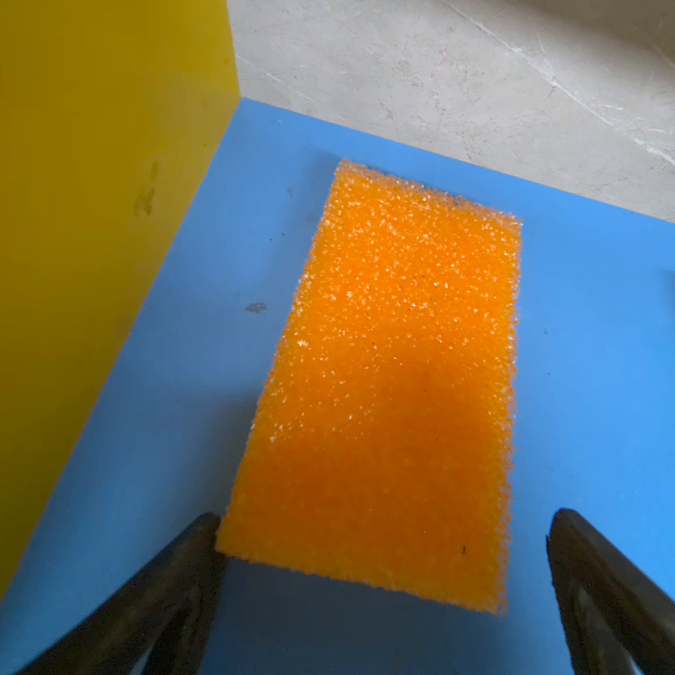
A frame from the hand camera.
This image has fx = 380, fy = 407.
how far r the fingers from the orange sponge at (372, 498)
0.5 inches
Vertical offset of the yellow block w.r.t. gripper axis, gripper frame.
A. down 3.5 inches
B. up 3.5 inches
B.
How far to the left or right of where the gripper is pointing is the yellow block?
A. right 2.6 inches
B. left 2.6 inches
B.
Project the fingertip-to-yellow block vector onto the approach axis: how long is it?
0.7 inches
